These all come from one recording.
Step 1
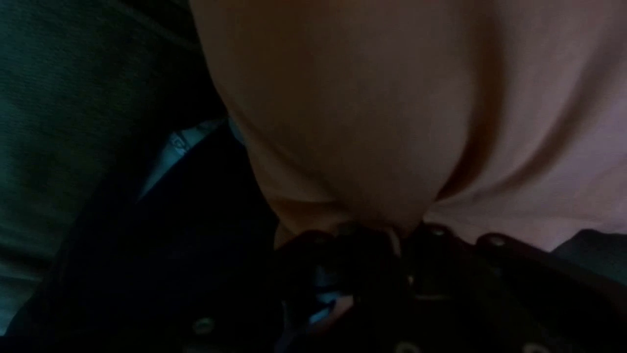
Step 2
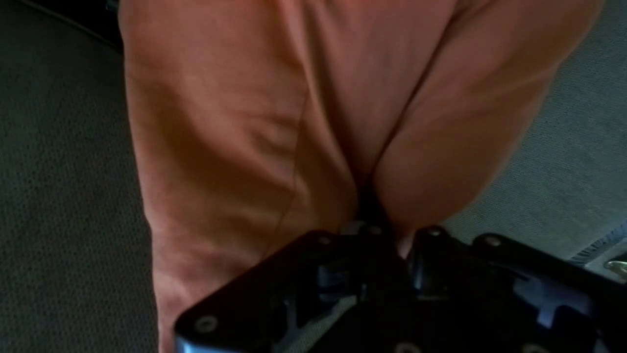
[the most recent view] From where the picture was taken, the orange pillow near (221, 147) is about 0.166 metres away.
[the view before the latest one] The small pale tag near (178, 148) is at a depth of 0.196 metres.
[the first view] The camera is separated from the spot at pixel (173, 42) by 0.245 metres.
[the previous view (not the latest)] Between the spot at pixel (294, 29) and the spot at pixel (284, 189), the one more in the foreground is the spot at pixel (294, 29).
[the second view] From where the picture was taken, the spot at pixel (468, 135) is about 0.152 metres away.
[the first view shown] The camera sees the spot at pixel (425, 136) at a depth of 0.108 metres.
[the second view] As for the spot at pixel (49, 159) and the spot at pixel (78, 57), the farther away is the spot at pixel (78, 57).
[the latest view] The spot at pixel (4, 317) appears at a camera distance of 0.219 metres.
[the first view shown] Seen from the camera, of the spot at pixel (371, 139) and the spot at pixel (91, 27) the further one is the spot at pixel (91, 27).
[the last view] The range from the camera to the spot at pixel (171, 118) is 0.169 metres.
